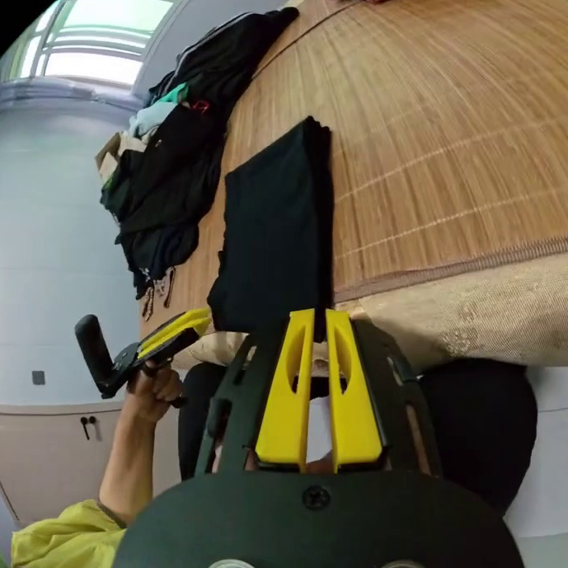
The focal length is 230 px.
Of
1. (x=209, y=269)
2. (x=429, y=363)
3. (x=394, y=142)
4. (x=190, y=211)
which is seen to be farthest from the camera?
(x=190, y=211)

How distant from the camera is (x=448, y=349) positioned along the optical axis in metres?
0.163

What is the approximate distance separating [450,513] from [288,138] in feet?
1.286

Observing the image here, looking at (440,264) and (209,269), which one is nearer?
(440,264)

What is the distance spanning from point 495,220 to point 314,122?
271 mm

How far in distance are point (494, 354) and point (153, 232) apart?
91.9 cm

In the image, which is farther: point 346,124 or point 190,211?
point 190,211

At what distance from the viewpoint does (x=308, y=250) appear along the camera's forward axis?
0.266 meters

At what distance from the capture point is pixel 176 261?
0.753m

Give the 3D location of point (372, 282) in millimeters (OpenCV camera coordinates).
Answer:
(88, -4, 220)

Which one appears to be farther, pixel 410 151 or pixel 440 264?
pixel 410 151

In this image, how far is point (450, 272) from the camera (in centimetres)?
15.9

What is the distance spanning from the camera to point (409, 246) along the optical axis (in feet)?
0.636

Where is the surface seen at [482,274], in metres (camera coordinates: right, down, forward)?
(0.154, -0.015, 0.139)

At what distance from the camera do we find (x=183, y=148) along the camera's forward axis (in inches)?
24.14

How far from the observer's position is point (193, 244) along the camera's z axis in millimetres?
654

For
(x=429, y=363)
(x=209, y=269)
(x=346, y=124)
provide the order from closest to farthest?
(x=429, y=363) < (x=346, y=124) < (x=209, y=269)

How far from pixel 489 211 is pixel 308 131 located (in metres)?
0.243

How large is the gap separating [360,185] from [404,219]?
3.02 inches

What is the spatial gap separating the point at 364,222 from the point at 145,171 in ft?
2.441

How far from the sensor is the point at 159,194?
0.671 metres

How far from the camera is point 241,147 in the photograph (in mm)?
541

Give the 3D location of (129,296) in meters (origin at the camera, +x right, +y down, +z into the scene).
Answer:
(-1.362, 0.053, 1.806)
